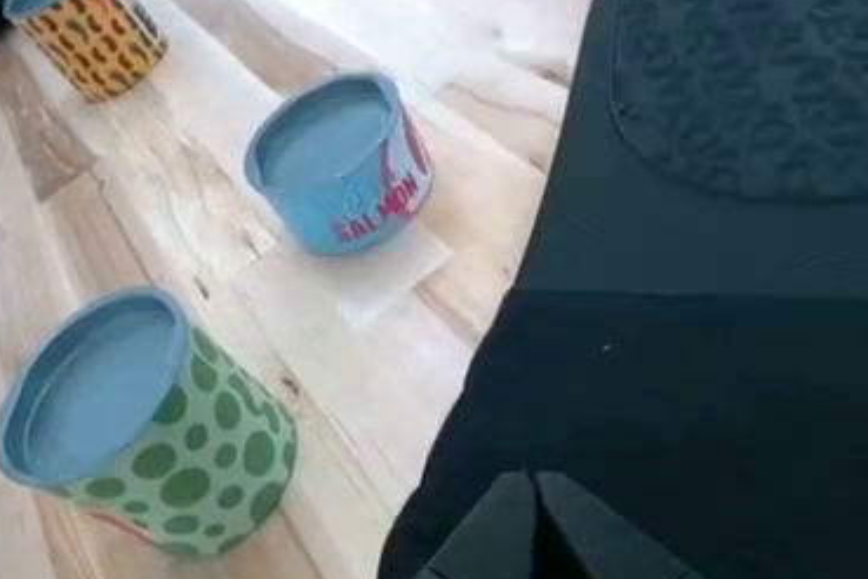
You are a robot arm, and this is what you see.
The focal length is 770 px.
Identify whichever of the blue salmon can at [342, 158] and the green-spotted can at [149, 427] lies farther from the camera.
The blue salmon can is the more distant one.
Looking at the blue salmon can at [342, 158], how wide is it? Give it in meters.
That'd be about 0.060 metres.
